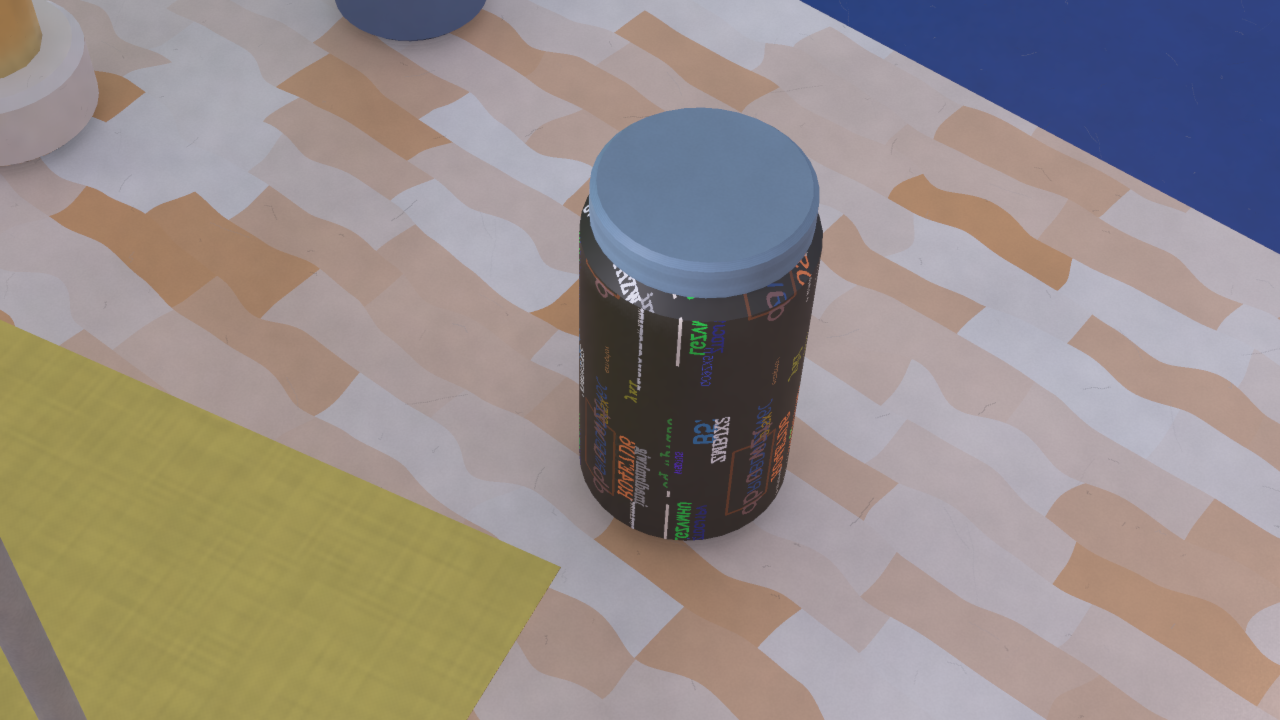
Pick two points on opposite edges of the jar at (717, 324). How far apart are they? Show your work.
Physical span: about 7.1 cm
Edges: (579, 324), (809, 324)
Apparent span = 809 - 579 = 230 px
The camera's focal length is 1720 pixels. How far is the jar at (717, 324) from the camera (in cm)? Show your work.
Depth = focal length * physical span / apparent span = 1720 * 7.1 / 230 = 53.1 cm
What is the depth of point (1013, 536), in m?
0.60
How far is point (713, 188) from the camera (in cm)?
50.1
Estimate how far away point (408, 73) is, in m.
0.74
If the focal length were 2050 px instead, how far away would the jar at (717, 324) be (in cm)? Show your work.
Depth = focal length * physical span / apparent span = 2050 * 7.1 / 230 = 63.3 cm
